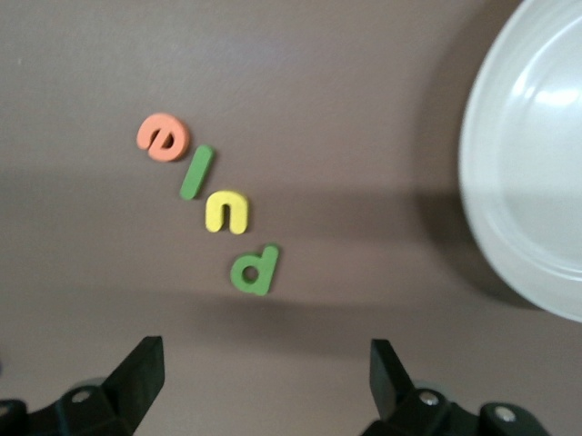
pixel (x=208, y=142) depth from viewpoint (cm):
20
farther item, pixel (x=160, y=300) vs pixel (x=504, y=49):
pixel (x=160, y=300)
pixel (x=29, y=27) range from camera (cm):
19
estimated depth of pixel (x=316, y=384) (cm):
23
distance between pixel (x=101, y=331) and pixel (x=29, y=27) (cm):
18
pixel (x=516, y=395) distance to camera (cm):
23
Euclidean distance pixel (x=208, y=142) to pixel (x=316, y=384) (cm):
17
